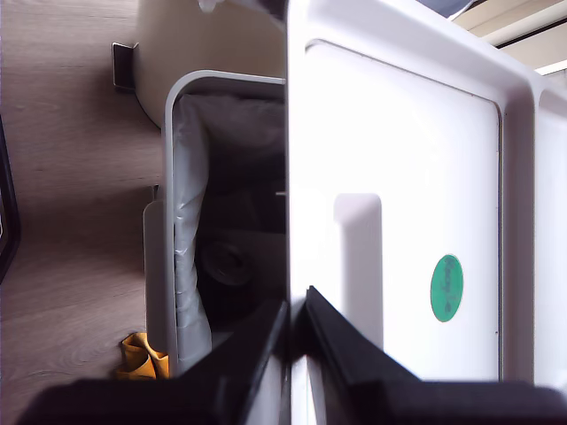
How far away does pixel (151, 59) sit from the point where this was shot in centimeters? Number only.
=> 68.5
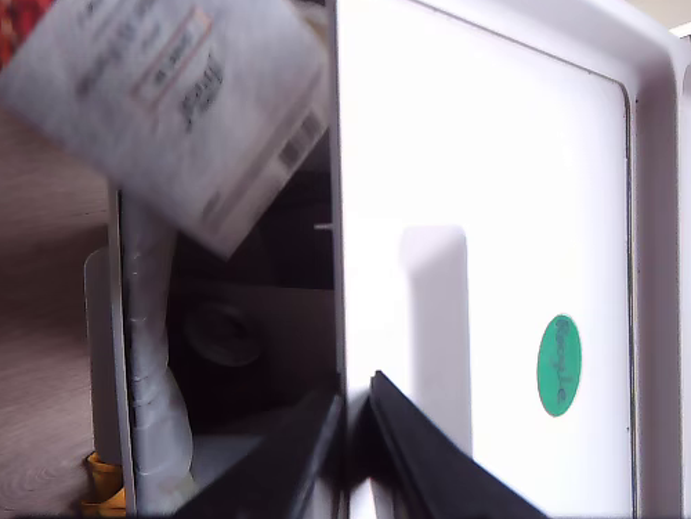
How far away does the lid at (489, 269) sit from the point where this was shot in centimeters? Number only.
=> 20.3
